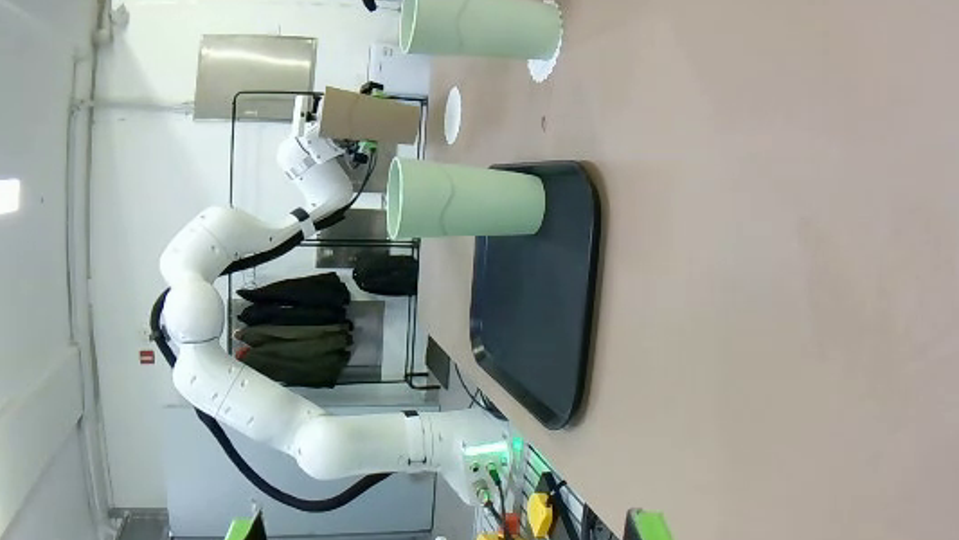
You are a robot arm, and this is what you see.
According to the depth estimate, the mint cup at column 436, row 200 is 634 millimeters from the camera.
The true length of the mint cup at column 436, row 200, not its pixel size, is 169 millimeters.
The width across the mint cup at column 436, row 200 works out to 69 millimeters.
